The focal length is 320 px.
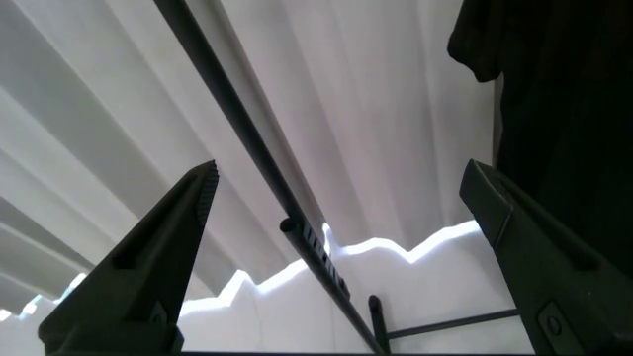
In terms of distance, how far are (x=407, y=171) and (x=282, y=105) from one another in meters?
0.434

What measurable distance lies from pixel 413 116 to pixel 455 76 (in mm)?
137

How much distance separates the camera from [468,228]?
3.586 ft

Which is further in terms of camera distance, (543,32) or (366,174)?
(366,174)

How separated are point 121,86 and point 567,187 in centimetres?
87.2

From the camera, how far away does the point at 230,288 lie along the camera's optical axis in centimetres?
123.7

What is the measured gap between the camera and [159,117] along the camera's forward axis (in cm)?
78.7

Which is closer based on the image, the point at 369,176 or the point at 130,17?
the point at 130,17

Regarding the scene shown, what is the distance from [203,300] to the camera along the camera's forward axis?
1.245m

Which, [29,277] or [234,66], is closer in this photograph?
[234,66]

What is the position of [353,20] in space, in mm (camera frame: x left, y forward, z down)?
(-81, 664, -336)

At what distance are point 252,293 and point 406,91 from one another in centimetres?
88.5

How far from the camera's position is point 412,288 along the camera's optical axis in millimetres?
1039

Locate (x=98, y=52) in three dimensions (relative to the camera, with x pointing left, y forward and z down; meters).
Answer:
(0.452, 0.659, -0.268)

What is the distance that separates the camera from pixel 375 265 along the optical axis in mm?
1123

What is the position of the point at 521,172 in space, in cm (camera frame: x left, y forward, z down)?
(-32.3, 49.7, -1.4)

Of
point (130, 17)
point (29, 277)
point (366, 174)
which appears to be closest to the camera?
point (130, 17)

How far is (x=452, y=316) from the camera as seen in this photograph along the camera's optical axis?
953mm

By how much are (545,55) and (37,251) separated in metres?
1.739

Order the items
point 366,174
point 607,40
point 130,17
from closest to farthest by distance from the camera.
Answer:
point 607,40, point 130,17, point 366,174

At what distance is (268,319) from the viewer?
111.3cm

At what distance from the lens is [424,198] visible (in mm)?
1065

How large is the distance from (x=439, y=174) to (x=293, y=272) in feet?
2.057
